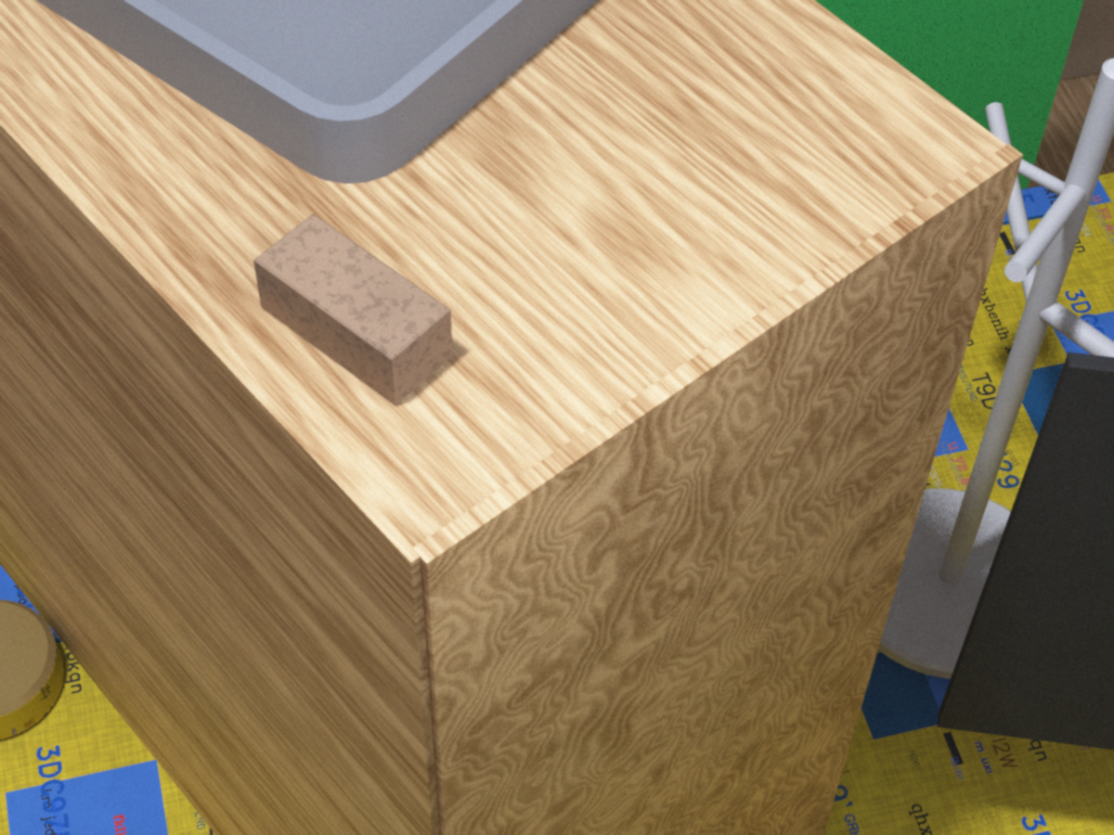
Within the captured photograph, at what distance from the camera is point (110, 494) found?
0.92 metres

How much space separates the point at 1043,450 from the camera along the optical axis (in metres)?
0.89

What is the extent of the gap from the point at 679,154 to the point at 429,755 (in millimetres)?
238

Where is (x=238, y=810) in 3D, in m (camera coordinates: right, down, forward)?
(-0.175, 0.215, 1.097)

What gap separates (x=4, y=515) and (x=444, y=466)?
622 millimetres

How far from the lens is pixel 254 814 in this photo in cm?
106.4

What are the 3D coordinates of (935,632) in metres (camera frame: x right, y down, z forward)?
(0.241, 0.137, 1.277)

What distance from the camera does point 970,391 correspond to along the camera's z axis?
1.41 metres

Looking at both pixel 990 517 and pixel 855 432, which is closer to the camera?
pixel 855 432

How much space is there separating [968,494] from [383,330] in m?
0.66

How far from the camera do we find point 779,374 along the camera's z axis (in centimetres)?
71.2

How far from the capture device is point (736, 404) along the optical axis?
2.310ft

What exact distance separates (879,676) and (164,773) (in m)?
0.45

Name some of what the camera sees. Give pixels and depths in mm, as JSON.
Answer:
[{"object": "box", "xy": [354, 308], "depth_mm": 650}]

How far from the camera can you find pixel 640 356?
0.67 m

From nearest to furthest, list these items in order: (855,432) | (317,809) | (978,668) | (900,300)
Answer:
(900,300) → (855,432) → (317,809) → (978,668)

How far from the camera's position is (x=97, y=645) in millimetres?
1177

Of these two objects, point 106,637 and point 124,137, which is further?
point 106,637
